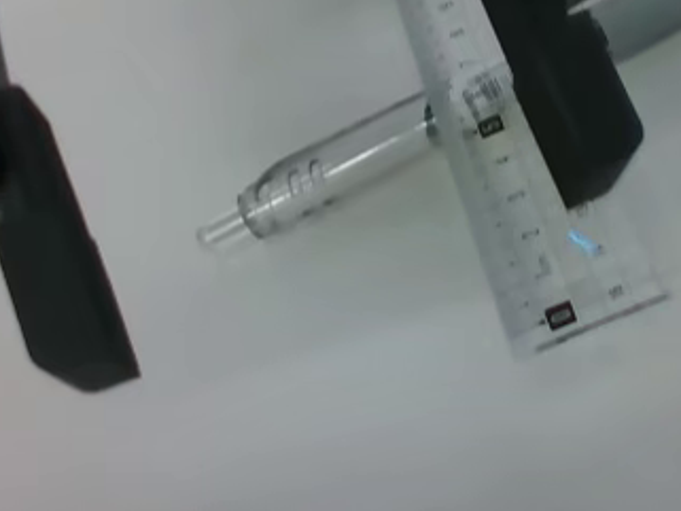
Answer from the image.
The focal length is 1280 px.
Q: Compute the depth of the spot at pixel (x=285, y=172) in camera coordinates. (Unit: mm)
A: Approx. 273 mm
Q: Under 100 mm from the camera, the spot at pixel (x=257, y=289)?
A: No
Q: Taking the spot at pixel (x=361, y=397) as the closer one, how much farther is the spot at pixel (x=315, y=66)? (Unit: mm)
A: Approx. 45 mm
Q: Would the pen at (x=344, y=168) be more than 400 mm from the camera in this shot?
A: No
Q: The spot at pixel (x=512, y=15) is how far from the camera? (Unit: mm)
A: Approx. 164 mm
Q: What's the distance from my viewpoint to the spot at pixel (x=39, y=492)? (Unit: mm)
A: Approx. 267 mm
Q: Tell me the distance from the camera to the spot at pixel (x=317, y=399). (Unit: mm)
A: Approx. 254 mm
